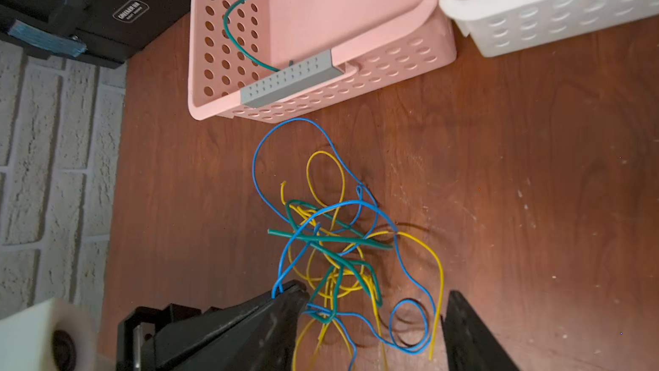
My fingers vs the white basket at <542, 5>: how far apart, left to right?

right by 3 inches

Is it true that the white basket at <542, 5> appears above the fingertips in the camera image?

yes

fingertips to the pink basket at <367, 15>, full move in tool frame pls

left by 0 inches, up by 3 inches, forward by 8 inches

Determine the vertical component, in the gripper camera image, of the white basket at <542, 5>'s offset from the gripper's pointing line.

up by 3 inches

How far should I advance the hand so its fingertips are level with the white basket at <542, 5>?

3 inches

